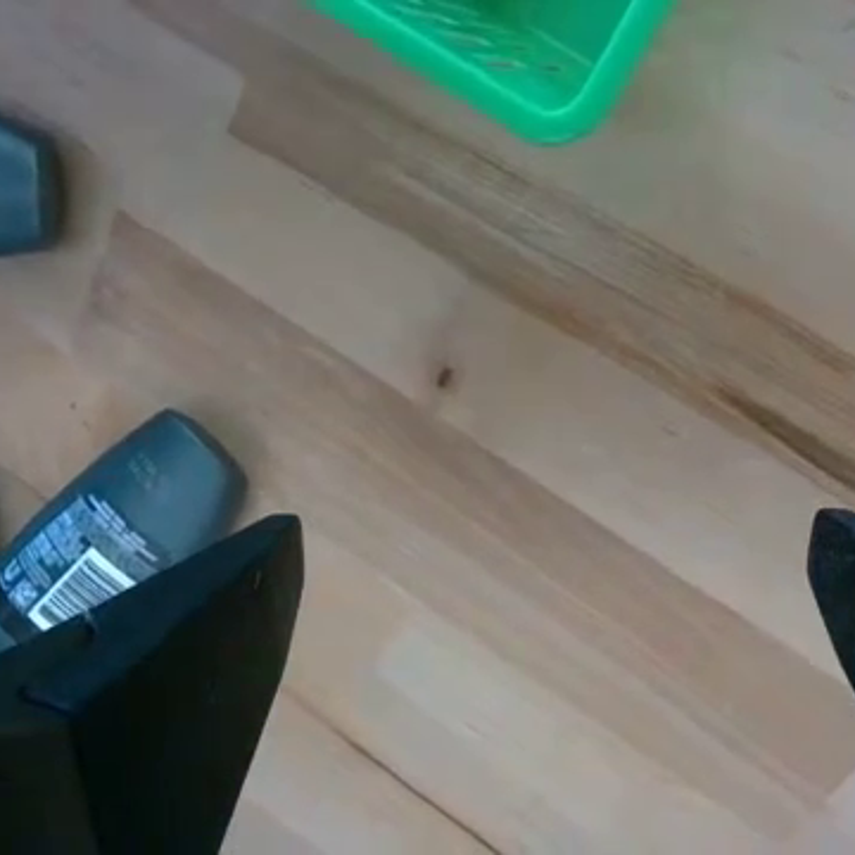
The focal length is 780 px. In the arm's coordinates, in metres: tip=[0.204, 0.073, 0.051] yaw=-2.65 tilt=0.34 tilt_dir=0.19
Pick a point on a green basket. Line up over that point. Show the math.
Green basket: at (556, 48)
Where the gripper would land: (650, 441)
Error right in the image ≈ -0.020 m
Error up in the image ≈ 0.079 m
Image right, in the arm's axes = (cos(yaw), sin(yaw)) = (cos(-2.65), sin(-2.65)) = (-0.882, -0.472)
Image up, in the arm's axes = (-sin(yaw), cos(yaw)) = (0.472, -0.882)
Move = error right · image right + error up · image up = -0.020 · (-0.882, -0.472) + 0.079 · (0.472, -0.882) = (0.055, -0.060) m
Goal = tip + move = (0.204, 0.073) + (0.055, -0.060) = (0.259, 0.013) m
Length of the move = √(0.055² + (-0.060)²) = 0.081 m
Lined up already (within 0.02 m)? 0.081 ≥ 0.02, so no
